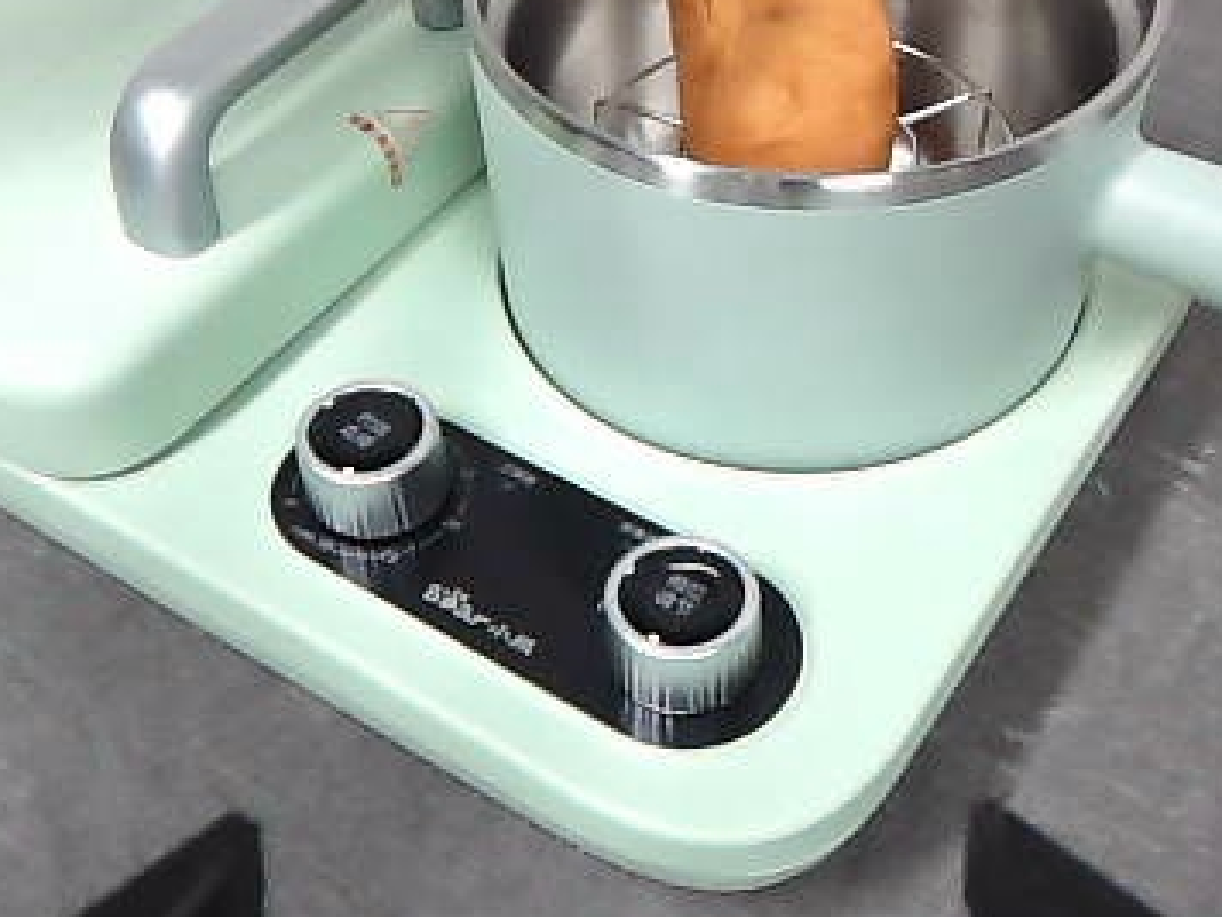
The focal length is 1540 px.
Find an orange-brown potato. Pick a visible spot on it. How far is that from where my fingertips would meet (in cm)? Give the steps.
Where the fingertips would meet: at (624, 860), depth ≈ 12.3 cm
Orange-brown potato: at (780, 39), depth ≈ 34.2 cm
Forward = object depth − fingertip depth = 34.2 − 12.3 = 21.9 cm
Right of the fingertips ≈ 3.6 cm
Down from the fingertips ≈ -12.9 cm
Straight-line distance = √(forward² + right² + down²) = √(21.9² + 3.6² + (-12.9)²) = 25.7 cm
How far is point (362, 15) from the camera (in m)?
0.42
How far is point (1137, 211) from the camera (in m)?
0.33
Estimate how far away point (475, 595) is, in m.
0.34
